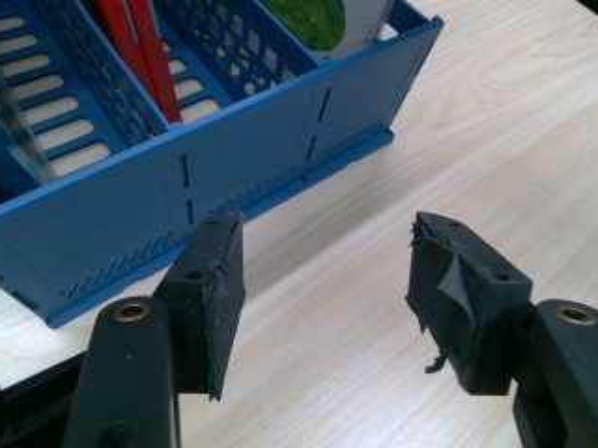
Distance from the surface at <10, 370> to the surface at <81, 107> (cm)? No need to be exact.
Best guess: 17 centimetres.
Can you measure the surface at <389, 144> to the surface at <281, 264> (cm)? No need to be exact.
Around 13 centimetres.
between the surface at <81, 107> and the surface at <305, 351> which is further from camera
I'd go with the surface at <81, 107>.
What's the depth to the surface at <281, 353> (cm)? No need to be exact.
22 centimetres, roughly.
So how far away from us is the surface at <10, 370> in this picture (cm)? No need to be exact.
Its depth is about 19 centimetres.
